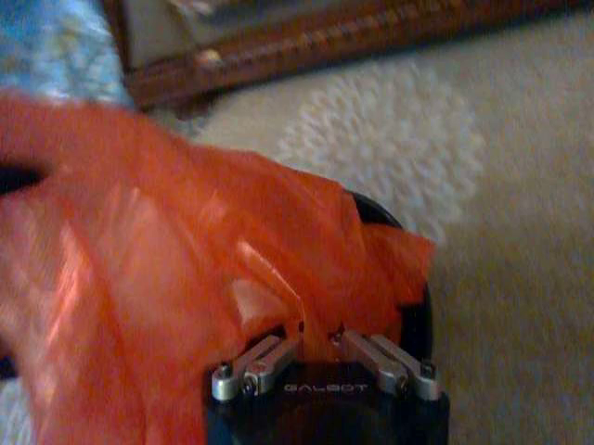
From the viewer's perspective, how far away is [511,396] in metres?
0.400

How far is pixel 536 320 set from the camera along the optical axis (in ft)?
1.393

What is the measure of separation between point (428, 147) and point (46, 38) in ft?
3.196

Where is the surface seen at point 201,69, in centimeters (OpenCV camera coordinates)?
(-25.2, -30.5, 76.1)

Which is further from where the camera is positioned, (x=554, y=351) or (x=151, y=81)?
(x=151, y=81)

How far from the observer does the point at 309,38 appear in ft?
2.191

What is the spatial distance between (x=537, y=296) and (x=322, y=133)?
457mm

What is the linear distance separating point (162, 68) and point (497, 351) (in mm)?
847

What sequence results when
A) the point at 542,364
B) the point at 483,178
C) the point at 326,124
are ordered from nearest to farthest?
the point at 542,364 < the point at 483,178 < the point at 326,124

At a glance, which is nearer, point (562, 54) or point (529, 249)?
point (529, 249)

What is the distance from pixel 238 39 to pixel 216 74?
0.112m

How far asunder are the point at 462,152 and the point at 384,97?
194mm

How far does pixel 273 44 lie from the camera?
2.268 feet

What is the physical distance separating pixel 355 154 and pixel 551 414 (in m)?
0.442

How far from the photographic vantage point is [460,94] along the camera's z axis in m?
0.607

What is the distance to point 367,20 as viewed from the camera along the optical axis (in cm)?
63.0

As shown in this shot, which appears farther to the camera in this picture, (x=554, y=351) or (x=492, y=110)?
(x=492, y=110)

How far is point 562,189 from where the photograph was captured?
0.478m

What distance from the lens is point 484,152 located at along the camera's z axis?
1.788ft

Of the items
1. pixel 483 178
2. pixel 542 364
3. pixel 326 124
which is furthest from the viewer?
pixel 326 124

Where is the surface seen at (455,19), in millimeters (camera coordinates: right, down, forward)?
(319, -324, 617)

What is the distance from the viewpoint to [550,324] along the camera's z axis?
417 millimetres

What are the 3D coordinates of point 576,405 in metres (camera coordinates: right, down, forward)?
(0.346, 0.166, 0.377)
